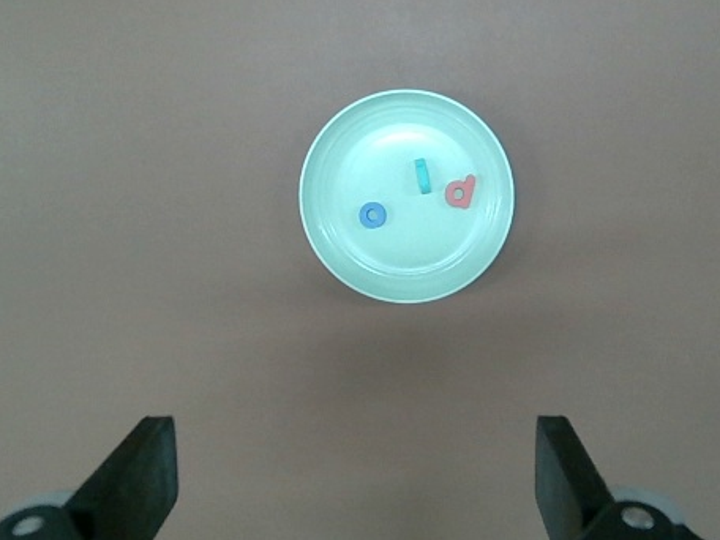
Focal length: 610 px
> Give the distance from the end effector fingertips to the green plate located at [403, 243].
About 16.6 inches
